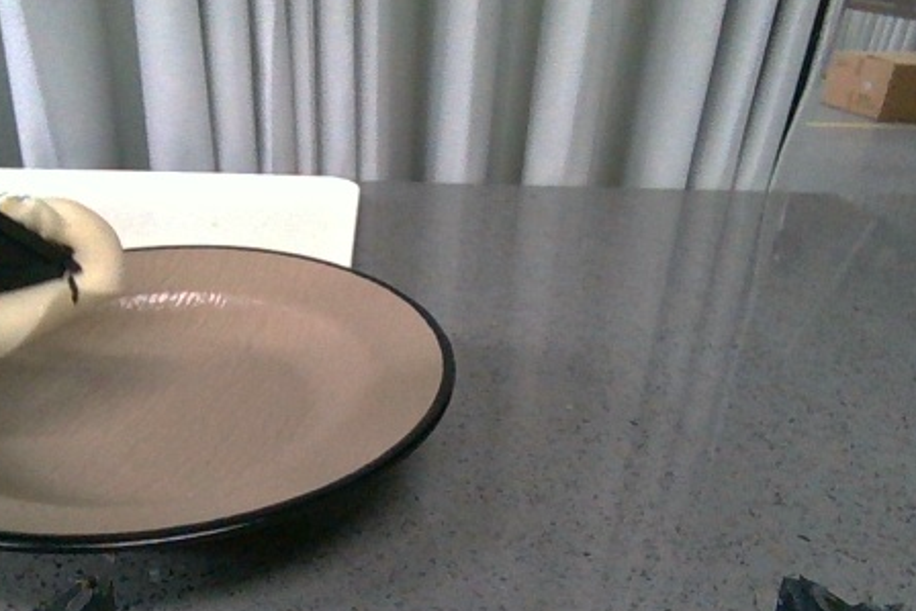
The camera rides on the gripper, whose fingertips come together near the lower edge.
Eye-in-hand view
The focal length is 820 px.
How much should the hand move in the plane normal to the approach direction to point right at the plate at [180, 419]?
8 cm to the left, 9 cm down
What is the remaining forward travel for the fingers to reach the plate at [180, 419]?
~21 cm
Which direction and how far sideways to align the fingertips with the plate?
8 cm to the left
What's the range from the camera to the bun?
~28 cm
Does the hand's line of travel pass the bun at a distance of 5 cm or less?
no
